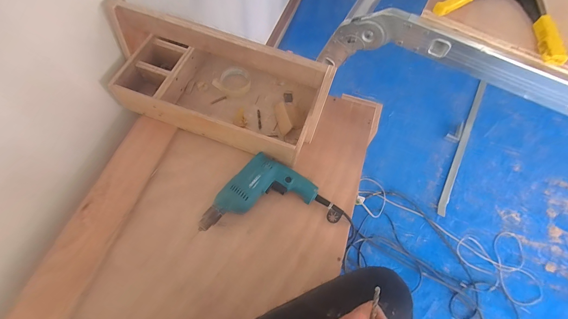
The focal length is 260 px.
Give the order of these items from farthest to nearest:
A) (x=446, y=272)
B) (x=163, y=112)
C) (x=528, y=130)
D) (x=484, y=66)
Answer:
(x=528, y=130) > (x=446, y=272) > (x=163, y=112) > (x=484, y=66)

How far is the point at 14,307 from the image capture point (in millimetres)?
504

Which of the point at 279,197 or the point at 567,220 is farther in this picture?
the point at 567,220

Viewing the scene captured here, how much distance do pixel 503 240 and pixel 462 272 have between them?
27.4 cm

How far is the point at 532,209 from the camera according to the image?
1.312 meters

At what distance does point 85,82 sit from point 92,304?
0.459 meters

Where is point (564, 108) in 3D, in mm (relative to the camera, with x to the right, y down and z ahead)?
(531, -97, 499)

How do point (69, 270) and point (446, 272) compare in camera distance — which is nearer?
point (69, 270)

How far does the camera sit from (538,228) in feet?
4.187

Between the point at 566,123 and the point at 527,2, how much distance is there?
146.4cm

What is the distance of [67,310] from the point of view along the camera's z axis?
0.501 meters

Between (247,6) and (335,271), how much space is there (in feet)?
3.691

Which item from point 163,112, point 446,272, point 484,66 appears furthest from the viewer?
point 446,272

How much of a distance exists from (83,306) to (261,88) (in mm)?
612

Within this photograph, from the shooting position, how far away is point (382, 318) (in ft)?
1.127

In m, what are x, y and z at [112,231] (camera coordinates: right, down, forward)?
(-0.368, 0.155, 0.566)

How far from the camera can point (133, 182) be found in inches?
24.10

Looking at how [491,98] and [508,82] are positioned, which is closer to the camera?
[508,82]

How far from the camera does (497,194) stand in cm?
135.1

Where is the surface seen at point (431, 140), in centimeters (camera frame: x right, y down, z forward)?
(82.1, -10.8, 146.9)

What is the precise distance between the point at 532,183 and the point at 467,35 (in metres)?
1.336

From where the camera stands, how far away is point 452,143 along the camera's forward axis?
4.725 feet

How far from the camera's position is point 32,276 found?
542mm
